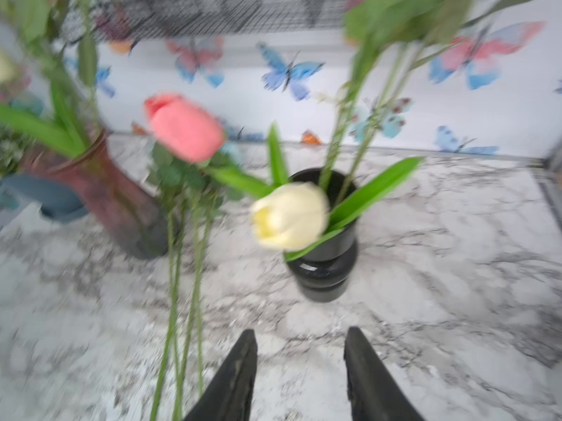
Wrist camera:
the vase at (122, 206) left or right of hand: left
the flower at (188, 130) fingertip range: 123 millimeters
the vase at (122, 206) depth estimate: 354 millimeters
